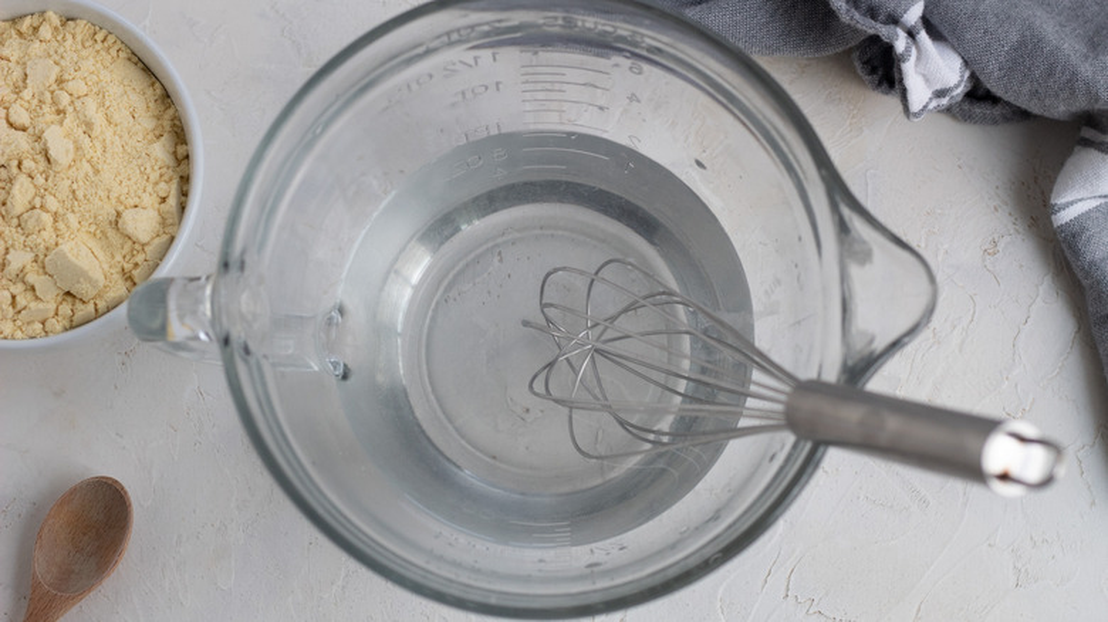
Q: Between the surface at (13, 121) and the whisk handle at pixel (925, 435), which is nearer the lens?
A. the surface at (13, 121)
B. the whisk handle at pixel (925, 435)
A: B. the whisk handle at pixel (925, 435)
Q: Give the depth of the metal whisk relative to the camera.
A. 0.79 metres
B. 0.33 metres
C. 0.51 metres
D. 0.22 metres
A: C. 0.51 metres
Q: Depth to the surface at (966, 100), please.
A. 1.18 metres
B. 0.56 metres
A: B. 0.56 metres
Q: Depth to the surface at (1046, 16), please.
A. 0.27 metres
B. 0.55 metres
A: B. 0.55 metres
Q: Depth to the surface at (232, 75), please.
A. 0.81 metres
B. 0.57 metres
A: B. 0.57 metres
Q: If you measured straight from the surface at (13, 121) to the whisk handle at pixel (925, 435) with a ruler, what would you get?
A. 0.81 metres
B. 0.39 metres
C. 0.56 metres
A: B. 0.39 metres
